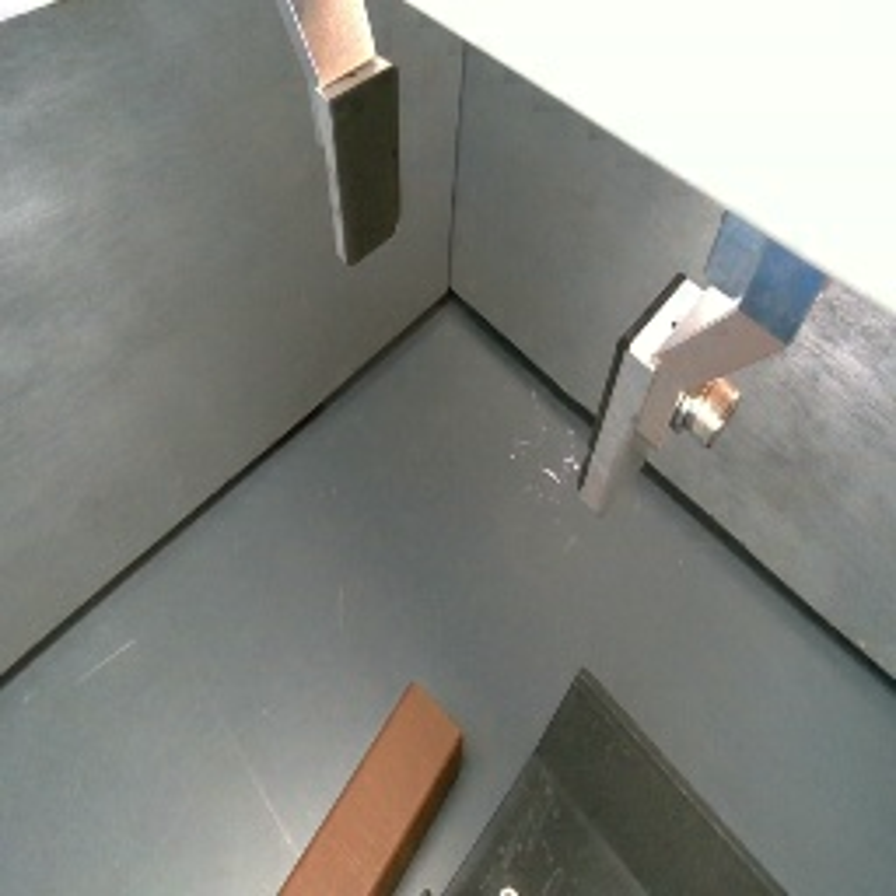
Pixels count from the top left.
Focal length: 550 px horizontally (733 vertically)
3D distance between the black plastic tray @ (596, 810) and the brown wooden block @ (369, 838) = 0.105 m
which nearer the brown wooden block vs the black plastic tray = The brown wooden block
